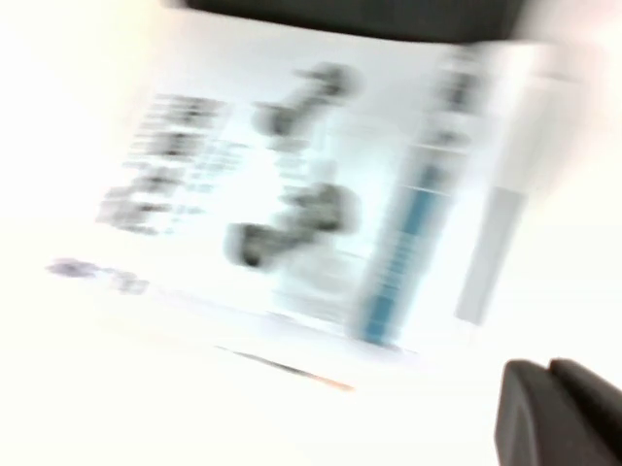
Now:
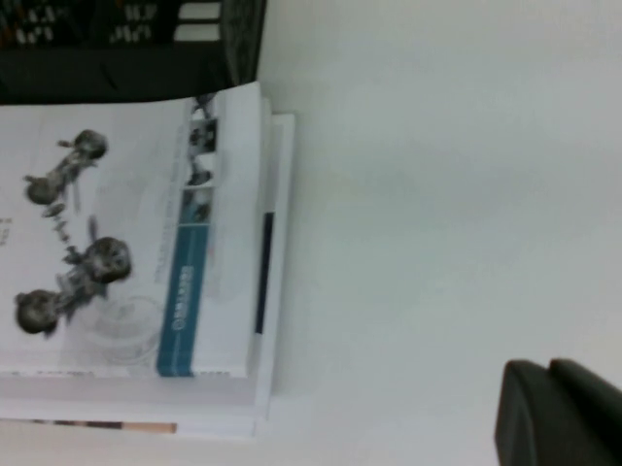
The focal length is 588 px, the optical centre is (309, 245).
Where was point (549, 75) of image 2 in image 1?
out of view
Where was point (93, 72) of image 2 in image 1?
[360, 1]
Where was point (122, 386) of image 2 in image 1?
[317, 339]
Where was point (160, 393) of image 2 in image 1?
[353, 357]
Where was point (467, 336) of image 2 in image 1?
out of view
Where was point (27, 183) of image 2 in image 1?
[271, 111]
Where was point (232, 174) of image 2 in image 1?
[484, 144]
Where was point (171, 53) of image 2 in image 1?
out of view
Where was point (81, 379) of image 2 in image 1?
[280, 319]
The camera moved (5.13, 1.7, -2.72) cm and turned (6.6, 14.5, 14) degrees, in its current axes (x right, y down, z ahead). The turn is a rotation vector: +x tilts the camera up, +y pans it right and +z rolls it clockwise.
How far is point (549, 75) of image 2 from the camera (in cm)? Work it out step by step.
Same point in image 1: out of view, so can't triangulate
Depth ~ 46.2 cm
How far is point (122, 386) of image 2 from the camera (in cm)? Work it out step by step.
Same point in image 1: (317, 339)
Lens distortion: small
Corrected for the turn = (317, 339) rotated by (-6.6, -14.5, -14) degrees = (198, 427)
Disparity in x = 198 - 122 = 76 px
Pixels from centre = 198 - 309 = -111 px
Depth = (focal length * move right - pixels from centre * move ahead) / disparity = (588 * 5.13 - (-111) * (-2.72)) / 76 = (3016.44 - 301.92) / 76 = 2714.52 / 76 = 35.7 cm
